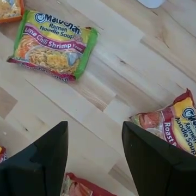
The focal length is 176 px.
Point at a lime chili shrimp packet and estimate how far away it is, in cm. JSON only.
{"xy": [53, 46], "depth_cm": 32.6}
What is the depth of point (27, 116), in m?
0.350
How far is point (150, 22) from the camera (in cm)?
35.5
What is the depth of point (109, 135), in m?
0.344
